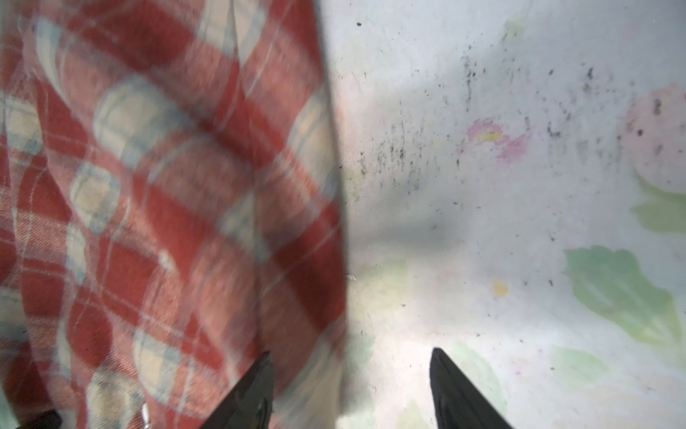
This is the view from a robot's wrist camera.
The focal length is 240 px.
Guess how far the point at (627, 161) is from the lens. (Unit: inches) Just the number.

4.1

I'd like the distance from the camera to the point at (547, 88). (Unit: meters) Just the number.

0.111

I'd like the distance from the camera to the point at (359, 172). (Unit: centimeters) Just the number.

14.1

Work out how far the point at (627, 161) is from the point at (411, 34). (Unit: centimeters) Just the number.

11.3

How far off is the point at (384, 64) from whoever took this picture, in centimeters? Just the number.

13.2

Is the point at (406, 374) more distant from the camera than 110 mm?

Yes.

